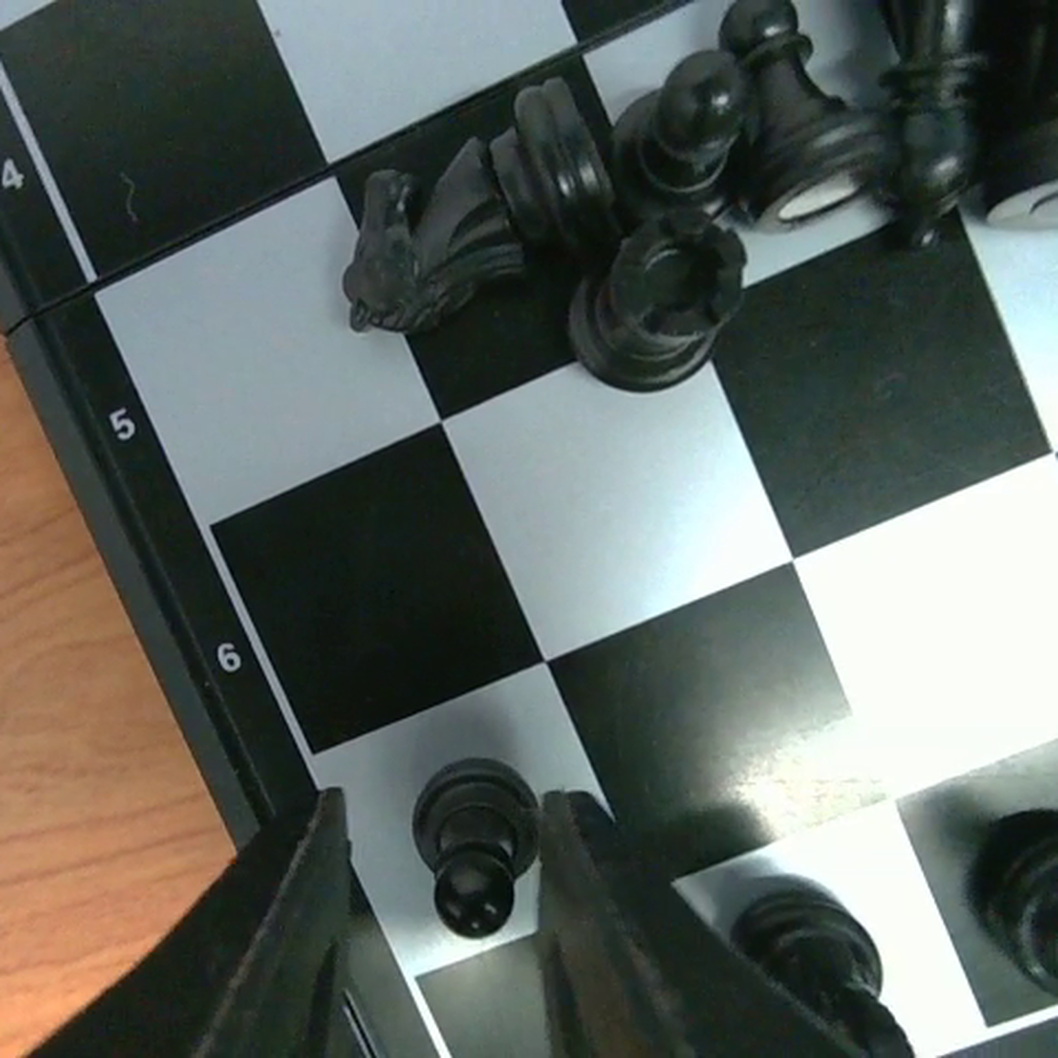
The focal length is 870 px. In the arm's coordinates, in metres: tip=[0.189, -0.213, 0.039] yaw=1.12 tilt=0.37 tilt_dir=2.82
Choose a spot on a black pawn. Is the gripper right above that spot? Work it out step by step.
Black pawn: pixel (474, 814)
Where the gripper would land: (445, 843)
Gap right in the image ≈ 0.004 m
Gap up in the image ≈ 0.002 m
Image right, in the arm's axes = (cos(yaw), sin(yaw)) = (cos(1.12), sin(1.12)) = (0.436, 0.900)
Image up, in the arm's axes = (-sin(yaw), cos(yaw)) = (-0.900, 0.436)
Move = gap right × image right + gap up × image up = 0.004 × (0.436, 0.900) + 0.002 × (-0.900, 0.436) = (0.000, 0.004) m
New position = tip + move = (0.189, -0.213) + (0.000, 0.004) = (0.189, -0.209) m
Length of the move = √(0.000² + 0.004²) = 0.004 m
Lined up (within 0.02 m)? 0.004 < 0.02, so yes
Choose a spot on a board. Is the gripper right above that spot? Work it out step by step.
Board: pixel (807, 605)
Where the gripper would land: (445, 843)
Gap right in the image ≈ 0.042 m
Gap up in the image ≈ 0.025 m
Image right, in the arm's axes = (cos(yaw), sin(yaw)) = (cos(1.12), sin(1.12)) = (0.436, 0.900)
Image up, in the arm's axes = (-sin(yaw), cos(yaw)) = (-0.900, 0.436)
Move = gap right × image right + gap up × image up = 0.042 × (0.436, 0.900) + 0.025 × (-0.900, 0.436) = (-0.004, 0.049) m
New position = tip + move = (0.189, -0.213) + (-0.004, 0.049) = (0.185, -0.164) m
Length of the move = √((-0.004)² + 0.049²) = 0.049 m
Lined up (within 0.02 m)? 0.049 ≥ 0.02, so no
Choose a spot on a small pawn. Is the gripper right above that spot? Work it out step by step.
Small pawn: pixel (675, 133)
Where the gripper would land: (445, 843)
Gap right in the image ≈ 0.023 m
Gap up in the image ≈ 0.072 m
Image right, in the arm's axes = (cos(yaw), sin(yaw)) = (cos(1.12), sin(1.12)) = (0.436, 0.900)
Image up, in the arm's axes = (-sin(yaw), cos(yaw)) = (-0.900, 0.436)
Move = gap right × image right + gap up × image up = 0.023 × (0.436, 0.900) + 0.072 × (-0.900, 0.436) = (-0.055, 0.052) m
New position = tip + move = (0.189, -0.213) + (-0.055, 0.052) = (0.134, -0.161) m
Length of the move = √((-0.055)² + 0.052²) = 0.076 m
Lined up (within 0.02 m)? 0.076 ≥ 0.02, so no
